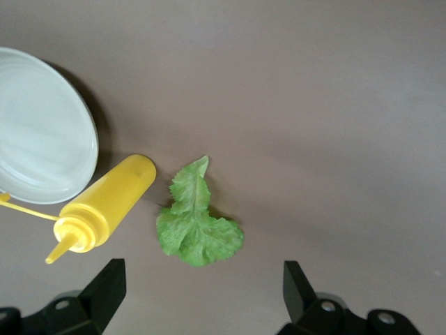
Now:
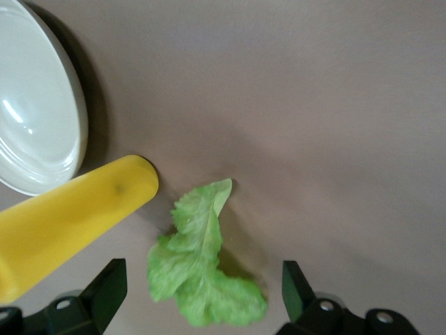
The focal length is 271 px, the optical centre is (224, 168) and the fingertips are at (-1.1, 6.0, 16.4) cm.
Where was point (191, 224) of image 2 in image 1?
[185, 192]
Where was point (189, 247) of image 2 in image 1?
[185, 209]
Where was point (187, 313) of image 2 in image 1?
[191, 257]
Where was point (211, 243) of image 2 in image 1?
[202, 199]
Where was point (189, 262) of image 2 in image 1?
[187, 220]
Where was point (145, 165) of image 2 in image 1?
[145, 159]
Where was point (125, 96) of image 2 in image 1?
[123, 115]
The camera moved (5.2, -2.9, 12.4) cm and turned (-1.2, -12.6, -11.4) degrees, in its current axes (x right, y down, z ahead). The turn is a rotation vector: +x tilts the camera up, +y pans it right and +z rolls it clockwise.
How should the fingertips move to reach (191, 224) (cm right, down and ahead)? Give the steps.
Same point in image 1: (185, 192)
Lens distortion: small
With the camera's turn undone = (185, 192) rotated by (1.2, 12.6, 11.4) degrees = (241, 184)
Parallax in x = 241 − 191 = 50 px
Pixels from centre = 241 − 224 = 17 px
Depth = (focal length × move right − pixels from centre × move ahead) ÷ parallax = (271 × 5.2 − 17 × 12.4) ÷ 50 = (1409.2 − 210.8) ÷ 50 = 1198.4 ÷ 50 = 24.0 cm
Right of the camera = (x − centre x) × depth ÷ focal length = (191 − 224) × 24.0 ÷ 271 = -2.9 cm
Down from the camera = (y − centre y) × depth ÷ focal length = (224 − 168) × 24.0 ÷ 271 = 5.0 cm
From the fingertips = (right, down, depth) − fingertips = (-2.9, 5.0, 24.0) − (-1.1, 6.0, 16.4) = (-1.8, -1.0, 7.6) cm
Is that point where the fingertips would close? no
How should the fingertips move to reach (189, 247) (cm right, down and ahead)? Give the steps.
Same point in image 1: (185, 209)
Lens distortion: small
With the camera's turn undone = (185, 209) rotated by (1.2, 12.6, 11.4) degrees = (238, 200)
Parallax in x = 238 − 189 = 49 px
Pixels from centre = 238 − 224 = 14 px
Depth = (focal length × move right − pixels from centre × move ahead) ÷ parallax = (271 × 5.2 − 14 × 12.4) ÷ 49 = (1409.2 − 173.6) ÷ 49 = 1235.6 ÷ 49 = 25.2 cm
Right of the camera = (x − centre x) × depth ÷ focal length = (189 − 224) × 25.2 ÷ 271 = -3.3 cm
Down from the camera = (y − centre y) × depth ÷ focal length = (247 − 168) × 25.2 ÷ 271 = 7.3 cm
From the fingertips = (right, down, depth) − fingertips = (-3.3, 7.3, 25.2) − (-1.1, 6.0, 16.4) = (-2.2, 1.3, 8.8) cm
Is that point where the fingertips would close? no
